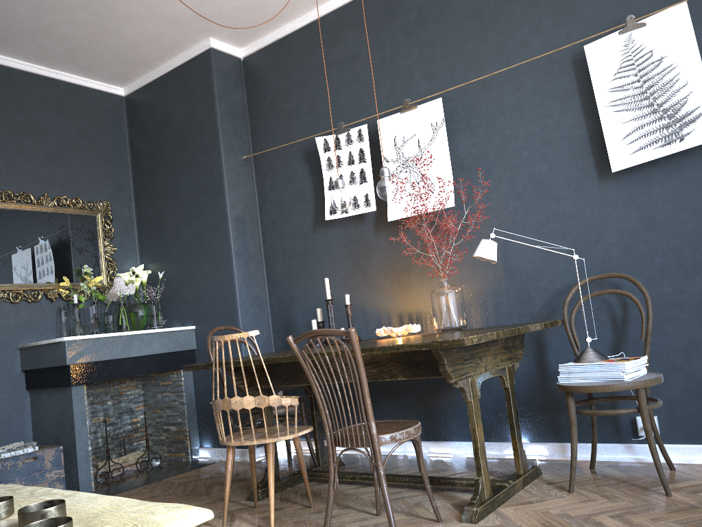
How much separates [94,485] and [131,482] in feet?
0.87

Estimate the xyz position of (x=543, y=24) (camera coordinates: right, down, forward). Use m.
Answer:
(1.03, -1.33, 3.25)

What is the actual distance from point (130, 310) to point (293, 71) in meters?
2.11

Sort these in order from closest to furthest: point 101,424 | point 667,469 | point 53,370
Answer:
1. point 667,469
2. point 53,370
3. point 101,424

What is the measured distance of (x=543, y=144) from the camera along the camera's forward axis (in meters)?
3.25

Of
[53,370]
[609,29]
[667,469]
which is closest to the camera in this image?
[667,469]

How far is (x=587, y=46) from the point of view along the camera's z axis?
9.92ft

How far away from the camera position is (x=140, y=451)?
15.2 ft

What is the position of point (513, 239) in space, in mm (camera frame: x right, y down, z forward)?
(894, -188, 3353)

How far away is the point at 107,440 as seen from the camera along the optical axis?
444 centimetres

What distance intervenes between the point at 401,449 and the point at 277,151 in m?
2.24

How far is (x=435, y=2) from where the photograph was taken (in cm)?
364

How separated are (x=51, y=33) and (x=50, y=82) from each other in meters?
0.59

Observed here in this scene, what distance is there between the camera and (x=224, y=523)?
104 inches

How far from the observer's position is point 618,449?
300cm

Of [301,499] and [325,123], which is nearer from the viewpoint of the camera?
[301,499]

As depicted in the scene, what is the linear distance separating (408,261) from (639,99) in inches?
60.6

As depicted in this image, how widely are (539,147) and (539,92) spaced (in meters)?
0.29

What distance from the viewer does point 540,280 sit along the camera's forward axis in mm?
3261

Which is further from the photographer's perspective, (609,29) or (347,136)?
(347,136)

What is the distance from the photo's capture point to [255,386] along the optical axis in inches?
124

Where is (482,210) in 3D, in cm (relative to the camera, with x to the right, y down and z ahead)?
(75, -36, 346)

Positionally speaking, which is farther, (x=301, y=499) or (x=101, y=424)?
(x=101, y=424)
